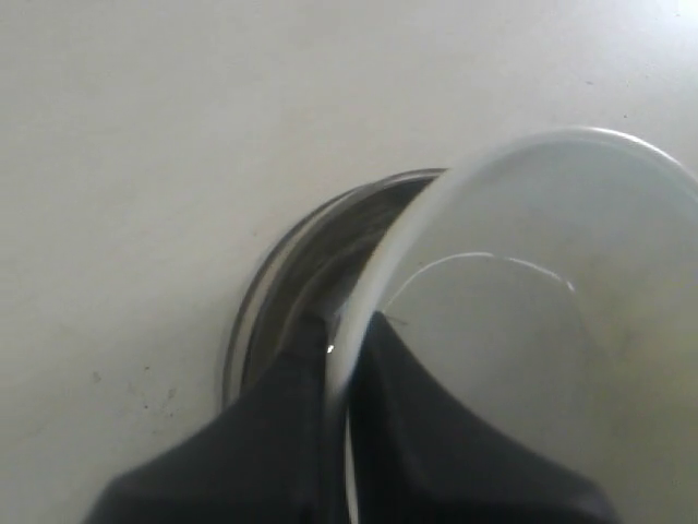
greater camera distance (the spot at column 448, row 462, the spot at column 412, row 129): the spot at column 412, row 129
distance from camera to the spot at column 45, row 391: 0.197 metres
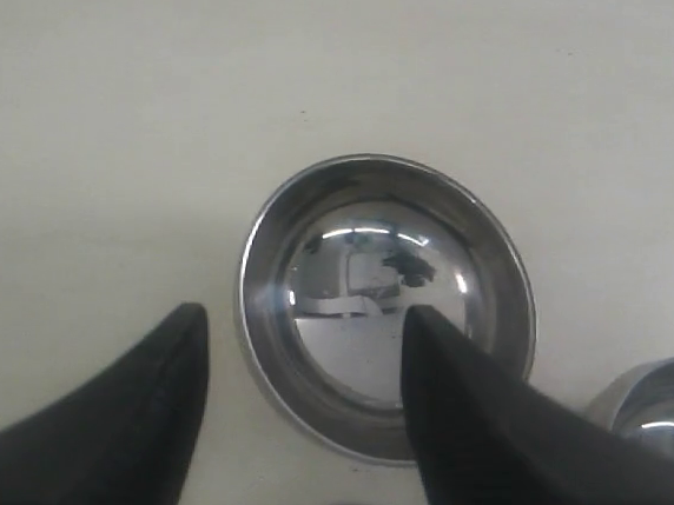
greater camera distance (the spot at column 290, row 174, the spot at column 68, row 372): the spot at column 290, row 174
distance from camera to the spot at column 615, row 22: 0.446 metres
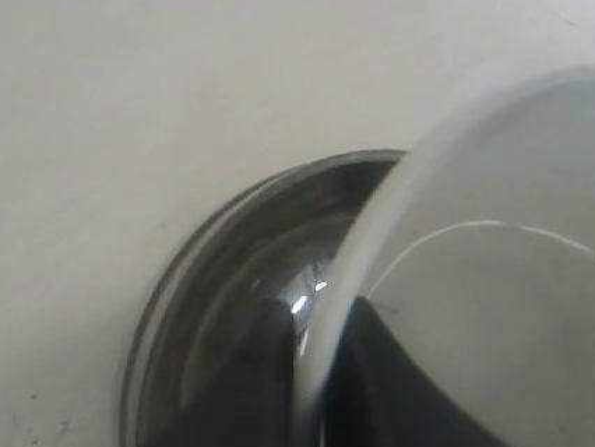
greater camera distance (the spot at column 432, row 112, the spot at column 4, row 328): the spot at column 432, row 112
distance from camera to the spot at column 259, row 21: 0.267 metres
